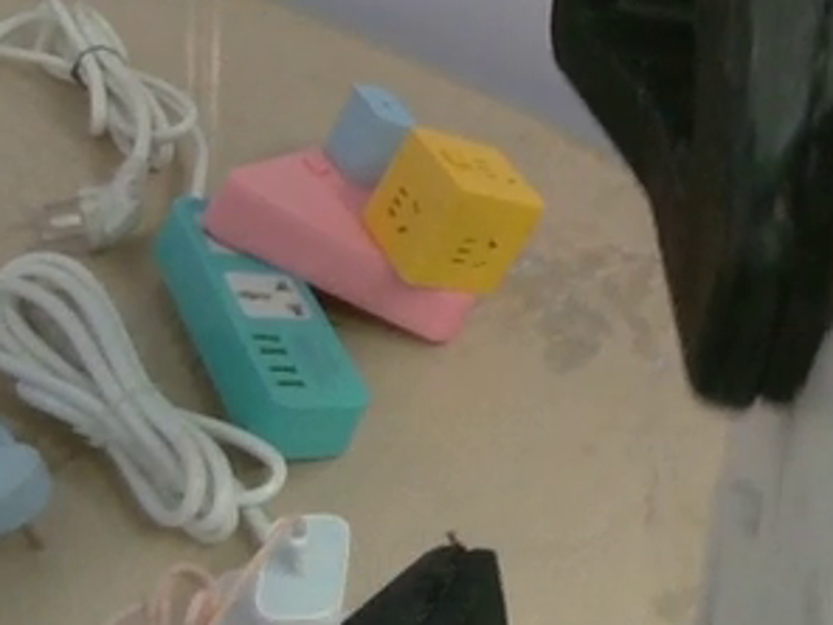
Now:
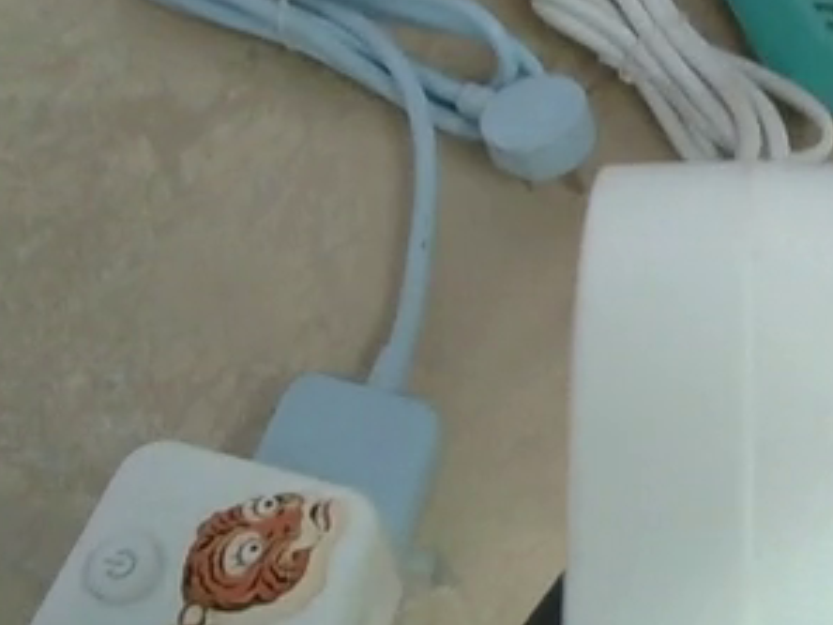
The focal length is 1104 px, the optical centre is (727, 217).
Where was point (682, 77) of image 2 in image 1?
[144, 436]
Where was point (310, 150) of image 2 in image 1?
out of view
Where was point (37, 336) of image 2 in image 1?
out of view
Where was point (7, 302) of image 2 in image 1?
out of view
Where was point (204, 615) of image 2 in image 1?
out of view
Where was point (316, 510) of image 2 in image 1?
out of view
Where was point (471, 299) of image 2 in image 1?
out of view
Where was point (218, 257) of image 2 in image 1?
out of view
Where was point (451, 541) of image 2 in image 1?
out of view
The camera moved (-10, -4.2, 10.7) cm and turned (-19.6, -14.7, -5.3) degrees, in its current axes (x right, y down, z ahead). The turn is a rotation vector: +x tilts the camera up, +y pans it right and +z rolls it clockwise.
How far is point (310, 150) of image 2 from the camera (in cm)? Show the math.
In image 1: out of view, so can't triangulate
Depth ~ 37.8 cm
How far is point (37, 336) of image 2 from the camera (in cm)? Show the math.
In image 1: out of view, so can't triangulate
Depth ~ 32.6 cm
